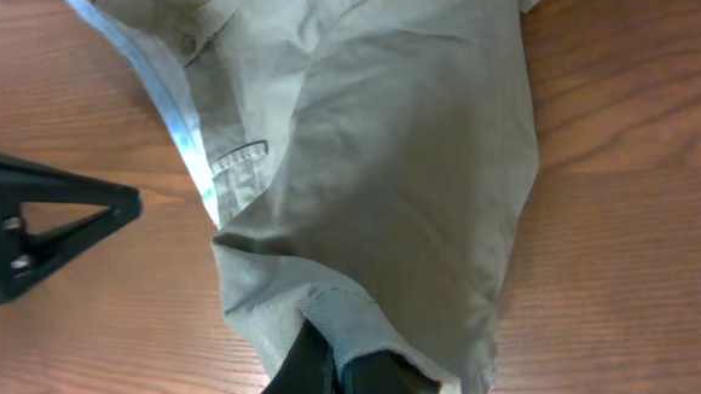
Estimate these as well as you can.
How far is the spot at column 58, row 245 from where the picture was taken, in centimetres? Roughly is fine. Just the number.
20

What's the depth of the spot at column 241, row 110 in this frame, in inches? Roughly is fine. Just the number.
12

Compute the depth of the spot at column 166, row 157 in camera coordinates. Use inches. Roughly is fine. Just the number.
13

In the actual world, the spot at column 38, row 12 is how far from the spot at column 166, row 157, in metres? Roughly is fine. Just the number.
0.22

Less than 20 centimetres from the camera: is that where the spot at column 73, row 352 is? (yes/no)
No.

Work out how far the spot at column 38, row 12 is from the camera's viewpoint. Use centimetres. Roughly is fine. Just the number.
38

